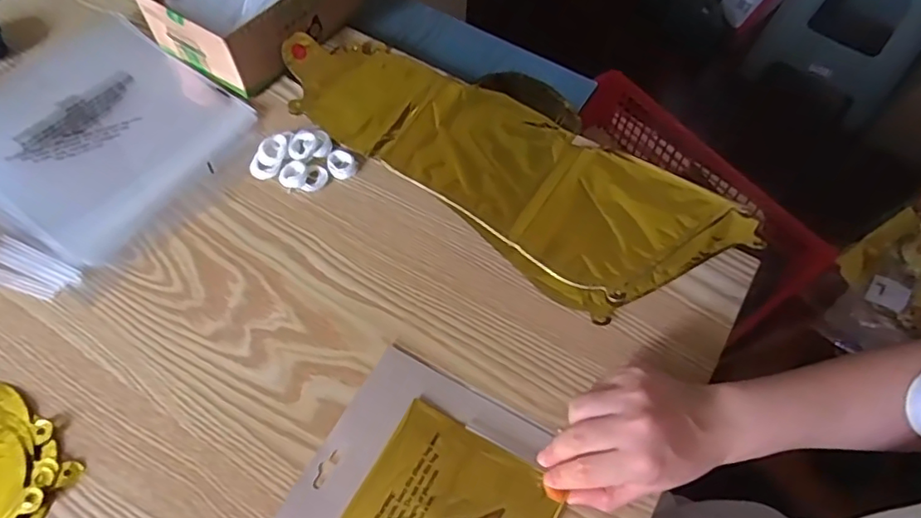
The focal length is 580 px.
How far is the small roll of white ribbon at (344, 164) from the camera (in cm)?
51.5
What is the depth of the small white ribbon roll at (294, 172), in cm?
50.3
